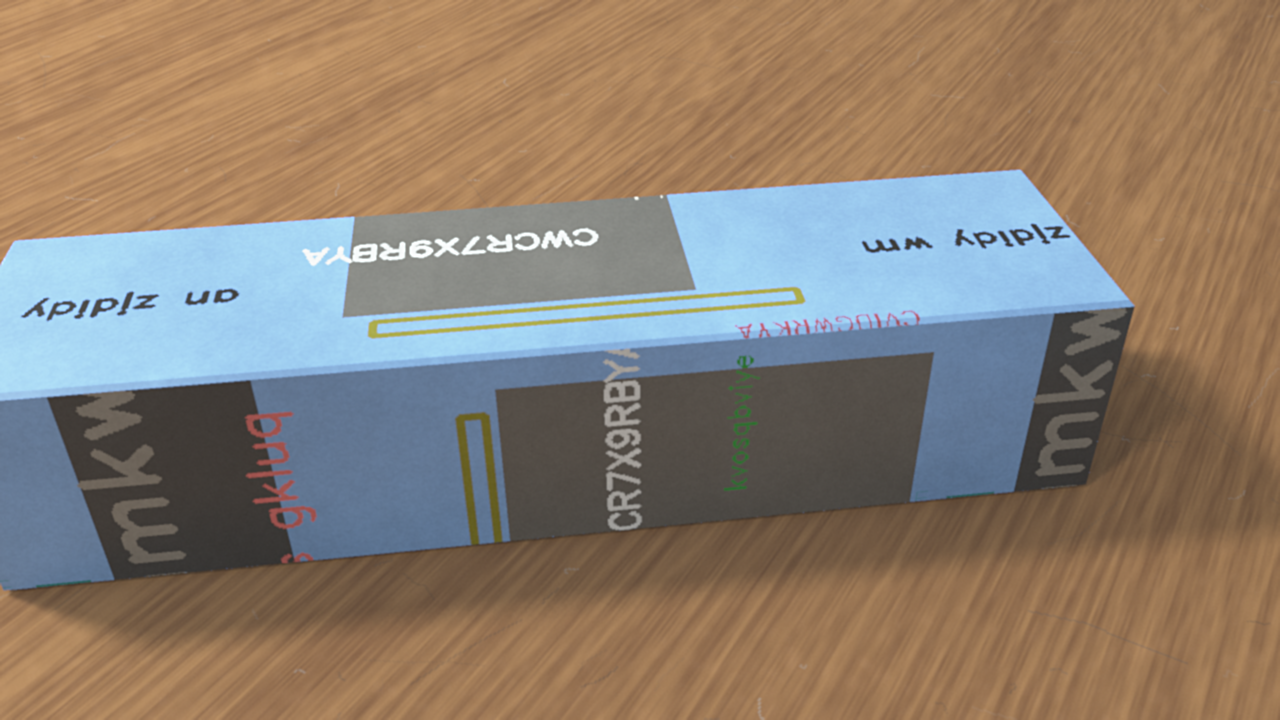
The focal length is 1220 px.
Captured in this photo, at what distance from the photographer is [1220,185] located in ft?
1.00

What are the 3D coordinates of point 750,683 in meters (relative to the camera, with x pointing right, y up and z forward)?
(0.016, -0.048, 0.180)

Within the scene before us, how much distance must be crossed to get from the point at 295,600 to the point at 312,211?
0.426 ft

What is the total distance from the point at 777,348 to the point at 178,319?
0.09 meters

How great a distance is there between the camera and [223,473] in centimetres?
18.7

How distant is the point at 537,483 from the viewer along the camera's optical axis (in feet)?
0.65

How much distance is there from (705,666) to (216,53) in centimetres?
28.1

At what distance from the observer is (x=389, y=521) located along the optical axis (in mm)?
197

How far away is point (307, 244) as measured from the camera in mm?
208

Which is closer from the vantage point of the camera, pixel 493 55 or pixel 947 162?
pixel 947 162

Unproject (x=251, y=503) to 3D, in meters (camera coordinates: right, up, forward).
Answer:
(-0.061, -0.023, 0.192)

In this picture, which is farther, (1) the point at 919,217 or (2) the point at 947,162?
(2) the point at 947,162

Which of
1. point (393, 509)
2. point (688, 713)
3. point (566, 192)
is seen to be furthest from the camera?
point (566, 192)

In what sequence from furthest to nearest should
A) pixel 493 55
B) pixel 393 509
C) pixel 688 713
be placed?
pixel 493 55 > pixel 393 509 > pixel 688 713

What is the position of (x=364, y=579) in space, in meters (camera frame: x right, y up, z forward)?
(-0.045, -0.036, 0.198)

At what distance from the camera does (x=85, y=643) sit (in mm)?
187

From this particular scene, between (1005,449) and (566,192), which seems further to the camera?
(566,192)

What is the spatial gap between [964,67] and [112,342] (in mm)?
267

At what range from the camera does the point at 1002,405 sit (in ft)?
0.66

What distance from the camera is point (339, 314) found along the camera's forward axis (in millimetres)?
190

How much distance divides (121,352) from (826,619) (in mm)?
115

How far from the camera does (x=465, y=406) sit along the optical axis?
18.6cm

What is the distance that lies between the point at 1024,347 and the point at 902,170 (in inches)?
5.02
